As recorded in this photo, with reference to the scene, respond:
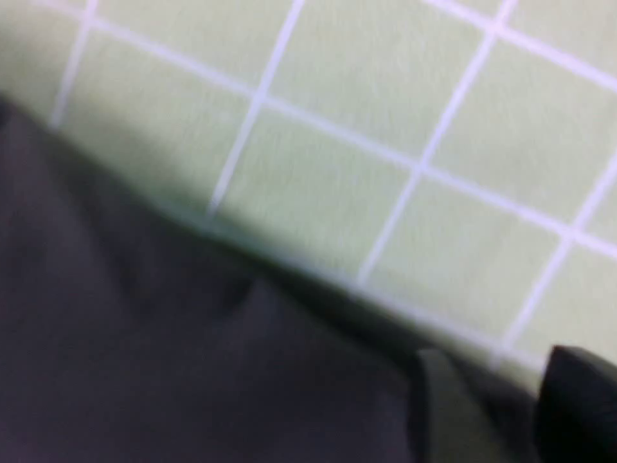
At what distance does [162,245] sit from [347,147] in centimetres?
6.1

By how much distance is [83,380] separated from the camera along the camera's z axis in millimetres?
182

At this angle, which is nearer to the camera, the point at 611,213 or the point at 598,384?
the point at 598,384

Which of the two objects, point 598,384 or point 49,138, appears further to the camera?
point 49,138

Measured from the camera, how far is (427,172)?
0.163 meters

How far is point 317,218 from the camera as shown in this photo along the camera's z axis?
16.8 cm

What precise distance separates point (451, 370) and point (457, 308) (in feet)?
0.252

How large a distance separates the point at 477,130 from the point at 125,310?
4.50 inches

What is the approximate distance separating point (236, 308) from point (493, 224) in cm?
7.9

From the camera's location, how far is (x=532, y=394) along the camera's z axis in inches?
7.11

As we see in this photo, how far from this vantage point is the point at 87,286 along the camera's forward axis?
174 millimetres

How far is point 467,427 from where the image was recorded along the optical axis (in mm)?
87

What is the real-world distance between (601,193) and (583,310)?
3.5 centimetres

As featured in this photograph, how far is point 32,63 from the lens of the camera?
15.6cm

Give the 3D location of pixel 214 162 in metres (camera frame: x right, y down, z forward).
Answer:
(-0.026, -0.019, 0.164)

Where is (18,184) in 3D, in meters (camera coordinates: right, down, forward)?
(-0.085, -0.014, 0.168)

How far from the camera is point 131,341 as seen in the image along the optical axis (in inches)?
7.02

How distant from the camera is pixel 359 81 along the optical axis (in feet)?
0.514

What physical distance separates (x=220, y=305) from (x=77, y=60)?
0.080 m

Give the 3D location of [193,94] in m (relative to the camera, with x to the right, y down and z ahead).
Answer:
(-0.031, -0.037, 0.158)

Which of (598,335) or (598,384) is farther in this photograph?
(598,335)
